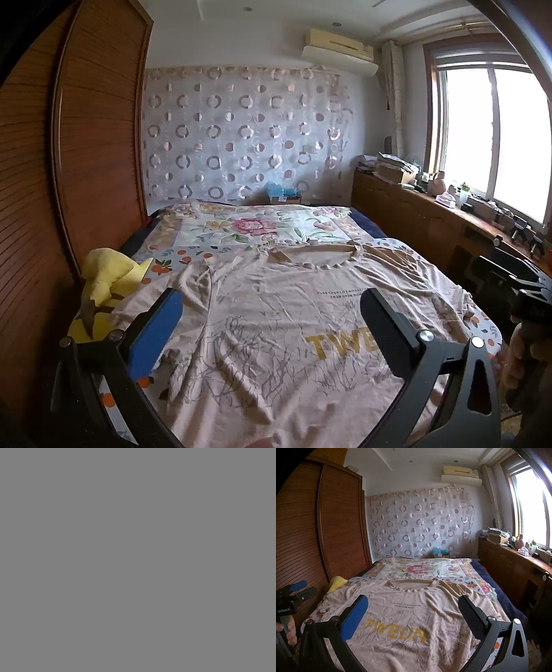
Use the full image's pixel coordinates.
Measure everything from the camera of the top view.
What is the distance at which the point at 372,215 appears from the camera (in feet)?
6.310

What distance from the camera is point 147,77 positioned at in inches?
55.70

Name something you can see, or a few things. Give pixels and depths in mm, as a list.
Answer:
- yellow garment (111, 276): 399 mm

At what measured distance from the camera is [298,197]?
2.034 meters

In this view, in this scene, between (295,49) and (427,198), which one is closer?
(427,198)

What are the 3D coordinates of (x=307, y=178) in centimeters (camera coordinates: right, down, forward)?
(37.7, -54.6, 215.0)

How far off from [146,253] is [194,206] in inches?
26.52

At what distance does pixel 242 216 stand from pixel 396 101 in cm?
189.1

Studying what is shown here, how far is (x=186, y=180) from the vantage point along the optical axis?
75.88 inches

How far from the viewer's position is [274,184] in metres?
2.123

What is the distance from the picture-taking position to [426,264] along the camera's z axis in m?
0.426

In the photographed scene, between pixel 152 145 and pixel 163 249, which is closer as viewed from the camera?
pixel 163 249

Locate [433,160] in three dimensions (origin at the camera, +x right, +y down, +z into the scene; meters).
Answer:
(1.530, -0.670, 1.499)

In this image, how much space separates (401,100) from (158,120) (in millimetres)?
2415

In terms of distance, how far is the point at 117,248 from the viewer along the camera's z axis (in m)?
0.826

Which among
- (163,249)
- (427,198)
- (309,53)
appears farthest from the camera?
(309,53)

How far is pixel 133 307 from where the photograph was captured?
260 mm

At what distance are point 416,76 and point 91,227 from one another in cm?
270.3
